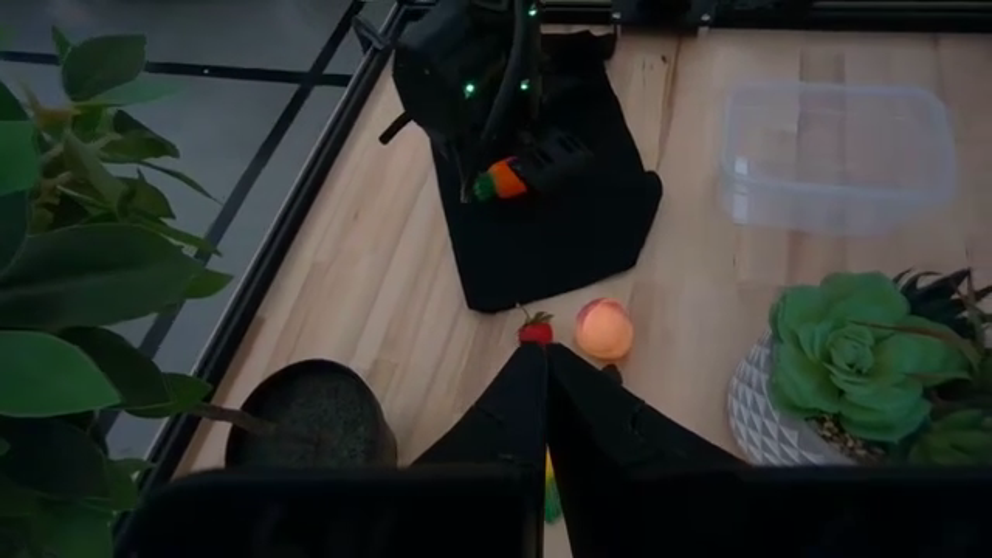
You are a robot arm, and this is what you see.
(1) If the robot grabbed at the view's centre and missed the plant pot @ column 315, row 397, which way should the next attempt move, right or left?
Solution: left
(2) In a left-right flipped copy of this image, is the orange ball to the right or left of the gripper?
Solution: left
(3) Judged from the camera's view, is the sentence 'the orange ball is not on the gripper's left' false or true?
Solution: true
